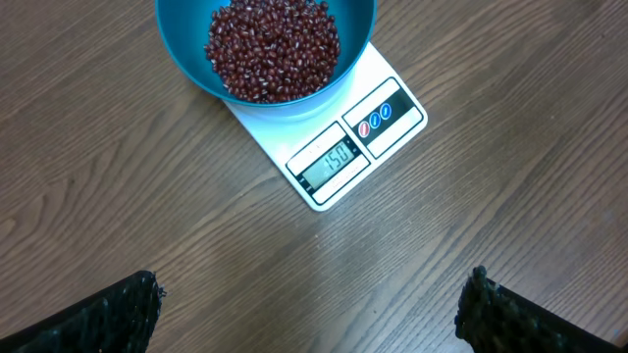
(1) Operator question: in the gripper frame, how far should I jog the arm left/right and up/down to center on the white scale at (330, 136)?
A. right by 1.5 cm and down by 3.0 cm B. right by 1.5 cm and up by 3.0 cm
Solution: A.
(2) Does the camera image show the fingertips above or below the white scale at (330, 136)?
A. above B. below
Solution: B.
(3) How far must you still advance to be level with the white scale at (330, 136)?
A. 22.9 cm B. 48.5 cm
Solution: A.
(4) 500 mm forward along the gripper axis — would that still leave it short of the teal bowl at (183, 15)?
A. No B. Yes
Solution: A.
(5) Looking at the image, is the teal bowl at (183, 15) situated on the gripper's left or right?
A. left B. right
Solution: A.
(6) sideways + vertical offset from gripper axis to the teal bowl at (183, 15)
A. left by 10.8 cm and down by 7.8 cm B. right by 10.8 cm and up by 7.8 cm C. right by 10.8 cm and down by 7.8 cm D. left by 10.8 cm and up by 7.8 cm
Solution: D.
